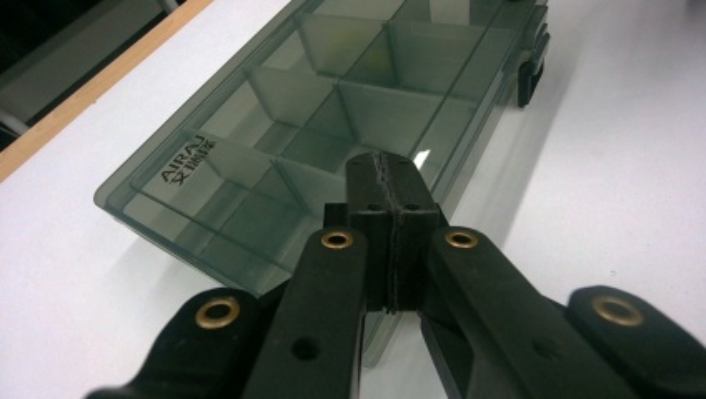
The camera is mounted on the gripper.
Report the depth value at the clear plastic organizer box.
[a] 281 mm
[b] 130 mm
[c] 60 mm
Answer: b
